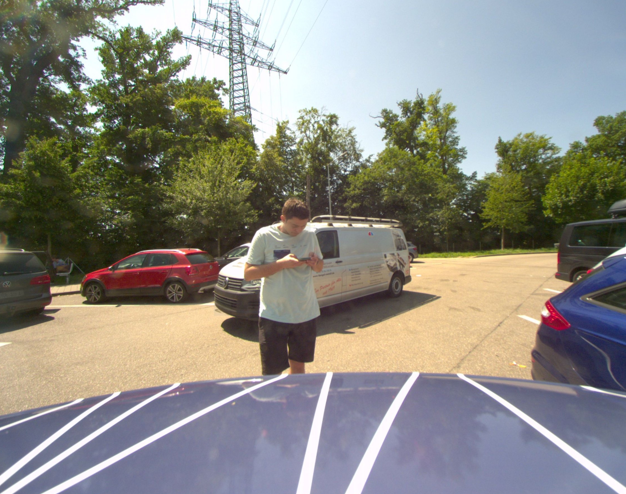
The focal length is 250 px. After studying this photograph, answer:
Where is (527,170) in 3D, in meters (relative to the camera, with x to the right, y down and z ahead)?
(31.65, -11.27, 35.04)

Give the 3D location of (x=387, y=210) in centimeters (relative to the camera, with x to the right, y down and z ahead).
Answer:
(836, -401, 2723)

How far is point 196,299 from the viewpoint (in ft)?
27.2

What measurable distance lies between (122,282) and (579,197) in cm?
3427

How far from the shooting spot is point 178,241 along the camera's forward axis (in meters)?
21.4

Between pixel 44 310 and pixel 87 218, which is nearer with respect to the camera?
pixel 44 310

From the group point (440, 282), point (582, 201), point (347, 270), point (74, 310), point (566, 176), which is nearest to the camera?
point (347, 270)

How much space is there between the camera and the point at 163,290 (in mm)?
7234

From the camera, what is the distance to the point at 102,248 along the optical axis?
20.4 metres

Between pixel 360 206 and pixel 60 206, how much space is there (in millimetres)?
21336

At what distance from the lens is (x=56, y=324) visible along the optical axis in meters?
6.28

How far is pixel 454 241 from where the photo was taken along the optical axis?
31986mm

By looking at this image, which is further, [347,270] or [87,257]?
[87,257]

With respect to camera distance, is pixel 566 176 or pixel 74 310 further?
pixel 566 176

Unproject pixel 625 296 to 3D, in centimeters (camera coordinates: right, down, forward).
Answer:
(184, 29, 137)

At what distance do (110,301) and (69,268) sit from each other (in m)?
6.02

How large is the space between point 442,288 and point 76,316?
33.9 feet

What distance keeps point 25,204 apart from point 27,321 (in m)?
8.94

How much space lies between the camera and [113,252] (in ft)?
65.9

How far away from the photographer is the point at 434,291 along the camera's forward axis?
307 inches

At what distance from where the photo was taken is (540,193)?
36.5 metres

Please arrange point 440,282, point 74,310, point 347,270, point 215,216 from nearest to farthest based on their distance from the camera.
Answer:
point 347,270 < point 74,310 < point 440,282 < point 215,216

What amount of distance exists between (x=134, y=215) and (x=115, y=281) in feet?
60.5
